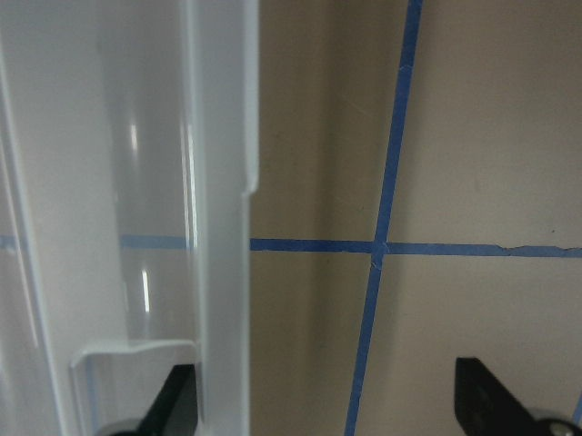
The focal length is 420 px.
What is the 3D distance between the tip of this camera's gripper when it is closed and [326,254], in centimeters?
17.5

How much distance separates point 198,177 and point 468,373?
0.220 m

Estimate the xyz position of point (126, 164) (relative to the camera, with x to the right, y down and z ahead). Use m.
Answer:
(-0.117, -0.035, 0.290)

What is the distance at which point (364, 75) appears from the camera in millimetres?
291

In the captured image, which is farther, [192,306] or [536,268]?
[536,268]

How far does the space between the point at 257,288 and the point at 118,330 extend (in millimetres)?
113

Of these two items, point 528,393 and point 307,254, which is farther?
point 528,393

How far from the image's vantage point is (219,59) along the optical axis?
27.6 centimetres

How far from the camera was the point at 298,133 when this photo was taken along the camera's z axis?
0.298 metres

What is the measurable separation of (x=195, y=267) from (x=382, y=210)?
0.150 metres

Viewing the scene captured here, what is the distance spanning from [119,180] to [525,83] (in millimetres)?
300

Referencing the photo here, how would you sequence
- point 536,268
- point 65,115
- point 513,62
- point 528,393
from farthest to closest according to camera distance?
point 528,393 → point 536,268 → point 513,62 → point 65,115

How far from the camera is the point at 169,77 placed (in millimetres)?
276

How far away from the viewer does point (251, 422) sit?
37.5 cm

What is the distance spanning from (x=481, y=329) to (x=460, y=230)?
0.101 metres

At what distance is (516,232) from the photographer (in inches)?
13.63

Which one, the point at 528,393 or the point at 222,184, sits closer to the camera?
the point at 222,184

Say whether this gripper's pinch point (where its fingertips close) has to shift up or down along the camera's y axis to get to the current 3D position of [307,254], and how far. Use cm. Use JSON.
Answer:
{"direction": "up", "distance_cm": 2.9}

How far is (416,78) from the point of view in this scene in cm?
29.6

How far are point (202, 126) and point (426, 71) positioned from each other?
0.530ft

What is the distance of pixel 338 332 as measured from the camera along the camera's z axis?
35.6 cm

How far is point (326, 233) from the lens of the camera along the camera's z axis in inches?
12.81

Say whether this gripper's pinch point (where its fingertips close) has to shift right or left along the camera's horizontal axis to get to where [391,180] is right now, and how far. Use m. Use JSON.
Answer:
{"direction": "right", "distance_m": 0.061}

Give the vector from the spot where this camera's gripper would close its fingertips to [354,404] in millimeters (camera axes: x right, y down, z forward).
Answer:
(42, 113, 223)

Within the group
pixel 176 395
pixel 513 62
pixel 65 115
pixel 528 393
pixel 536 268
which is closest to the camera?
pixel 176 395

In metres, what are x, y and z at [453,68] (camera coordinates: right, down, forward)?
(0.111, -0.104, 0.297)

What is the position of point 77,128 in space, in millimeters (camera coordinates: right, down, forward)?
(-145, -57, 278)
